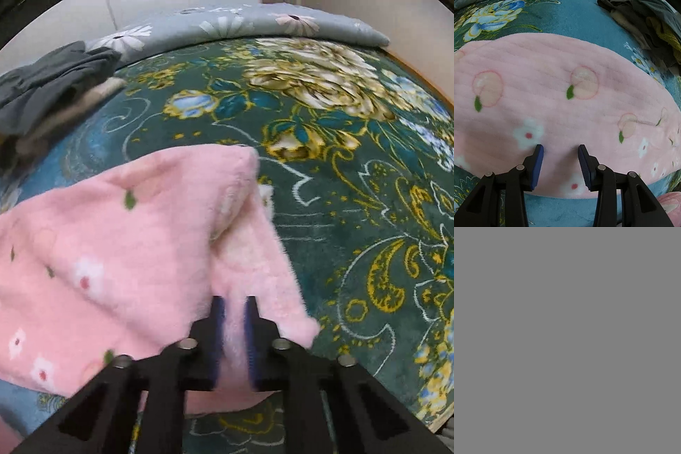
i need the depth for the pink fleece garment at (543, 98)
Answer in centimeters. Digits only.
11.6

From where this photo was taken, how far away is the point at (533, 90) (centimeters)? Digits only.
11.3

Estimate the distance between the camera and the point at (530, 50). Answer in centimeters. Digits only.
11.0

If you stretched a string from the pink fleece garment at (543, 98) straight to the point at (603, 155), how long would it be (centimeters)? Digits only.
10.7

